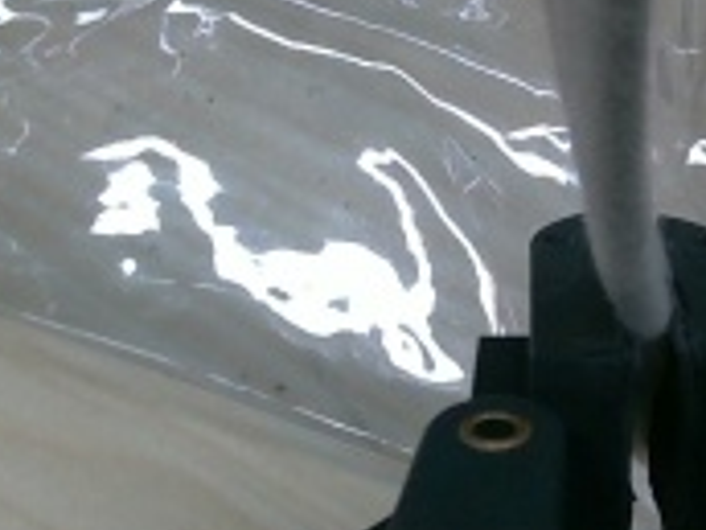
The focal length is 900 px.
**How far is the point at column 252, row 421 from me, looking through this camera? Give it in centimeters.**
17.5 cm

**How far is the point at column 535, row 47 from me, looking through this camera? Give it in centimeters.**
21.9 cm

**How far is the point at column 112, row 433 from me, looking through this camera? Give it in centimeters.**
17.5 cm

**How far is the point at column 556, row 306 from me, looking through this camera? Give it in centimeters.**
8.6 cm

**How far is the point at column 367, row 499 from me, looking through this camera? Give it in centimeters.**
16.6 cm

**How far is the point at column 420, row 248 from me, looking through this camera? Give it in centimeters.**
19.1 cm

